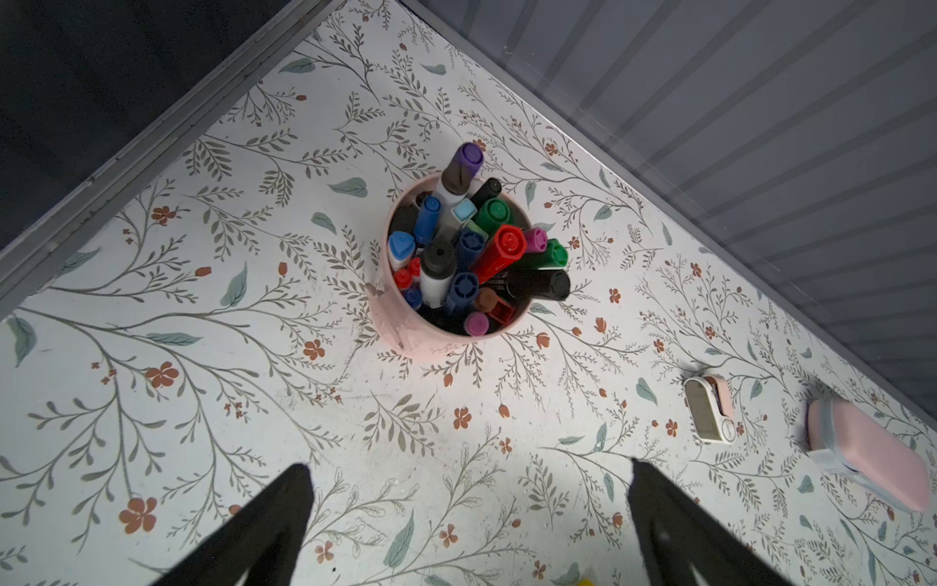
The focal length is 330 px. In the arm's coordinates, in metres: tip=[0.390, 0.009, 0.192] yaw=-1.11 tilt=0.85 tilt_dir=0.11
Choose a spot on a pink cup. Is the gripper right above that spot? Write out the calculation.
Pink cup: pixel (388, 302)
Spot straight below the gripper: (384, 434)
Offset right in the image ≈ -0.016 m
Offset up in the image ≈ 0.068 m
Image right, in the arm's axes = (cos(yaw), sin(yaw)) = (cos(-1.11), sin(-1.11)) = (0.445, -0.896)
Image up, in the arm's axes = (-sin(yaw), cos(yaw)) = (0.896, 0.445)
Move = offset right × image right + offset up × image up = -0.016 × (0.445, -0.896) + 0.068 × (0.896, 0.445) = (0.054, 0.045) m
Goal = tip + move = (0.390, 0.009) + (0.054, 0.045) = (0.444, 0.054) m
Length of the move = √(0.054² + 0.045²) = 0.070 m
Lined up (within 0.02 m)? 0.070 ≥ 0.02, so no
